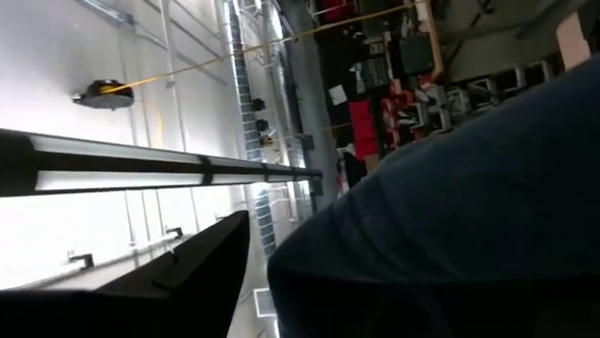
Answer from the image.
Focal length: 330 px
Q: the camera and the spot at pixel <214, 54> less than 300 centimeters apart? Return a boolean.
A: false
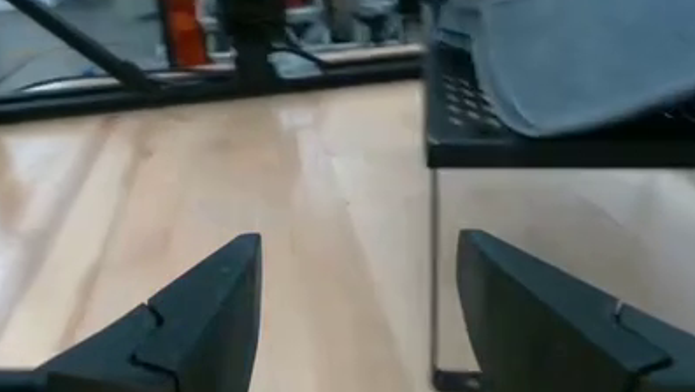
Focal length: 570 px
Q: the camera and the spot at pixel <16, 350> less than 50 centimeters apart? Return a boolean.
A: true
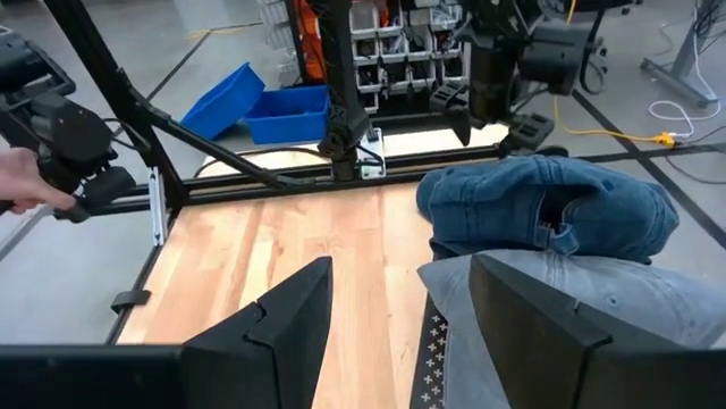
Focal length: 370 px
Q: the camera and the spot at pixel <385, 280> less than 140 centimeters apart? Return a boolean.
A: true
